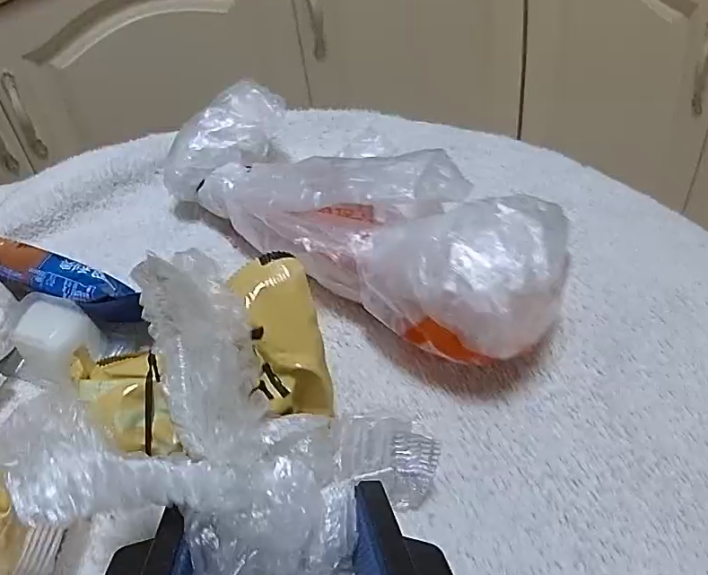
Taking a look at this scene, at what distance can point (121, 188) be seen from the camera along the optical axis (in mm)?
231

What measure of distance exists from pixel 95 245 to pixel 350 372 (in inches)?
4.79

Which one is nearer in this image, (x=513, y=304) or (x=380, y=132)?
(x=513, y=304)

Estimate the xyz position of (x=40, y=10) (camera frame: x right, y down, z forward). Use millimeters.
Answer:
(-377, -371, 559)

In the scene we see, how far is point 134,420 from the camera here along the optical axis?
12.1 centimetres

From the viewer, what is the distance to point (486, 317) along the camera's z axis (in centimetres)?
13.1

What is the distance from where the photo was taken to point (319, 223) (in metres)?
0.166

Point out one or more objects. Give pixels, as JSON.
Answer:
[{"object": "crumpled clear plastic wrap", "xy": [231, 476]}]

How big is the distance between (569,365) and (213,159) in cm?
14.7

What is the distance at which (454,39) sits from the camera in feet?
2.786

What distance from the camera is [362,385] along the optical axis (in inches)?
5.98

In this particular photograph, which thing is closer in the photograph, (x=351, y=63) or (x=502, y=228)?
(x=502, y=228)

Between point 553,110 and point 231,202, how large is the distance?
0.896 m

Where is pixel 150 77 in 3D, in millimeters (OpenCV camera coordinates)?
(-269, -298, 691)

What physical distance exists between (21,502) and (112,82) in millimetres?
701

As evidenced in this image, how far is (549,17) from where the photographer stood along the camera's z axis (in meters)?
0.825

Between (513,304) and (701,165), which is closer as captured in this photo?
(513,304)

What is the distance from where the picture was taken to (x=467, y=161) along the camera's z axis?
8.83 inches
